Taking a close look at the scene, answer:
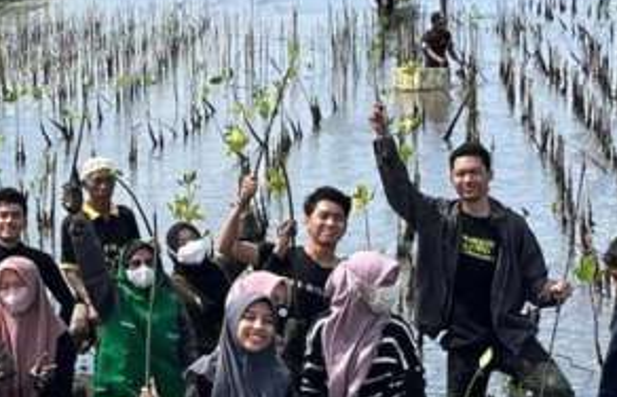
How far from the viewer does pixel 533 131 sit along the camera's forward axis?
54.3 ft

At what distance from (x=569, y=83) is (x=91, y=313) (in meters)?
15.6

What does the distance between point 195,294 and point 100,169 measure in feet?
2.48

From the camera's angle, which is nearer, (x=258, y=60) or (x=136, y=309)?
(x=136, y=309)

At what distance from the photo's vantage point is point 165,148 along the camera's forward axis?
1639cm

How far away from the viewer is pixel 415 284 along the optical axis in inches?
302

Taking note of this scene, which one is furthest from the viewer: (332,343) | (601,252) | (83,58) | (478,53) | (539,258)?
(478,53)

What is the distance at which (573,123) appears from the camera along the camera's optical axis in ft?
60.5

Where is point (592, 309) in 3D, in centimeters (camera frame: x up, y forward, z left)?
(-70, 963, -179)

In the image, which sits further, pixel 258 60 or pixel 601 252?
pixel 258 60

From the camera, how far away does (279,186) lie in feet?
27.4

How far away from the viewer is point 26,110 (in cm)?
1858

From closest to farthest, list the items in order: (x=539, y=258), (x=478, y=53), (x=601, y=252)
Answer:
(x=539, y=258) < (x=601, y=252) < (x=478, y=53)

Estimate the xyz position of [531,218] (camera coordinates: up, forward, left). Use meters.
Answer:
(-0.17, 13.01, -1.90)

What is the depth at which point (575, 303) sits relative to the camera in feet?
33.0

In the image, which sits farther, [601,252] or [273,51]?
[273,51]

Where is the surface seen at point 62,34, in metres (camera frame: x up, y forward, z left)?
(2.63, 23.55, 3.93)

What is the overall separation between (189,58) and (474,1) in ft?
51.6

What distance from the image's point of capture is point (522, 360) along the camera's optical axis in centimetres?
758

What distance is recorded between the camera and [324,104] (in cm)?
2043

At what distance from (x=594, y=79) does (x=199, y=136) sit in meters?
7.10

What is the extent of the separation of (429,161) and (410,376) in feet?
33.9

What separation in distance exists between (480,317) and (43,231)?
4.63 m
